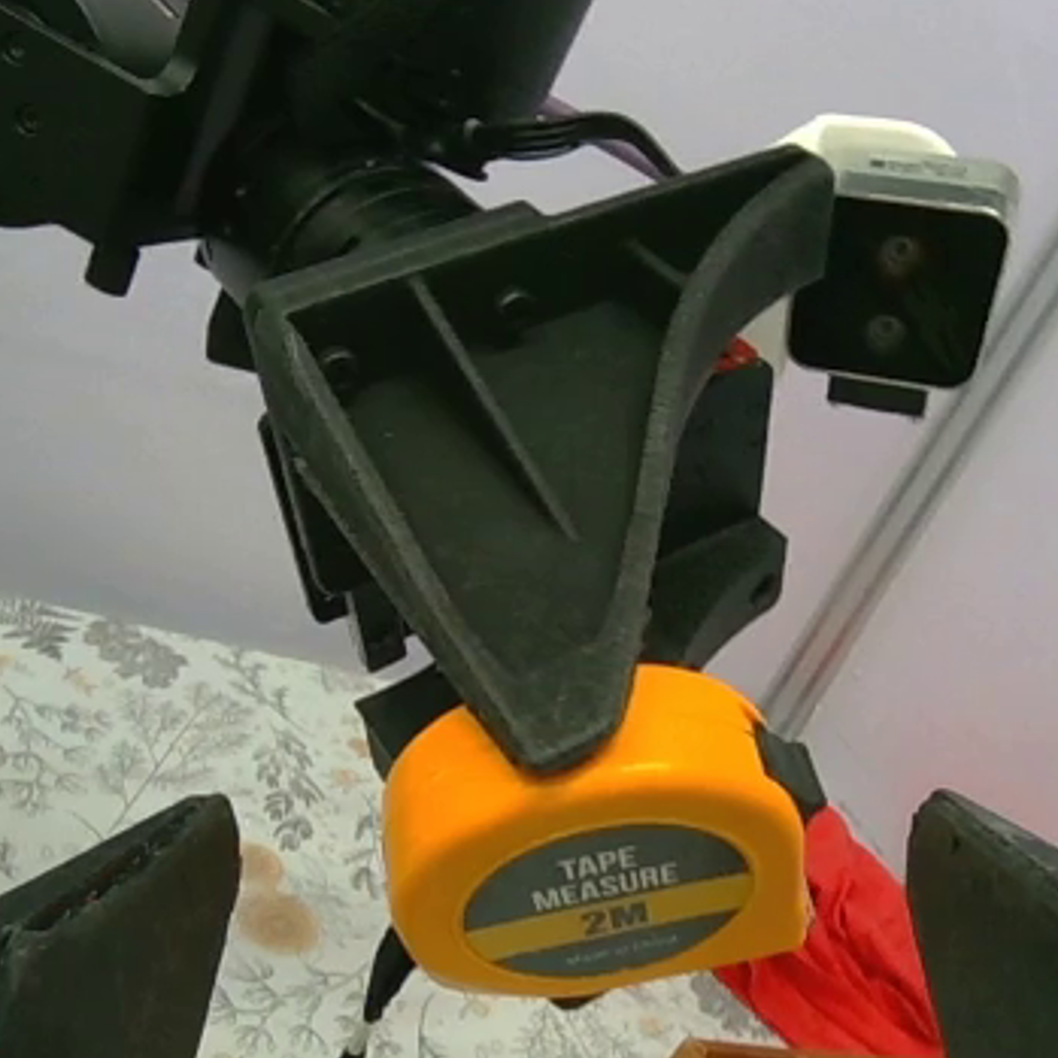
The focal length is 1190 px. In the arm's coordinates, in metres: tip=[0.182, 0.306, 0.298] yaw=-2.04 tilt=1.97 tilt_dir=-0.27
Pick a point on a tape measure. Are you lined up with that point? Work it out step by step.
Tape measure: pixel (644, 865)
Where the gripper would land if lowered straight down: (566, 822)
Gap right in the image ≈ 0.012 m
Gap up in the image ≈ 0.003 m
Image right, in the arm's axes = (cos(yaw), sin(yaw)) = (cos(-2.04), sin(-2.04)) = (-0.452, -0.892)
Image up, in the arm's axes = (-sin(yaw), cos(yaw)) = (0.892, -0.452)
Move = gap right × image right + gap up × image up = 0.012 × (-0.452, -0.892) + 0.003 × (0.892, -0.452) = (-0.003, -0.012) m
New position = tip + move = (0.182, 0.306) + (-0.003, -0.012) = (0.179, 0.294) m
Distance to move = √((-0.003)² + (-0.012)²) = 0.012 m
Lined up (within 0.02 m)? 0.012 < 0.02, so yes
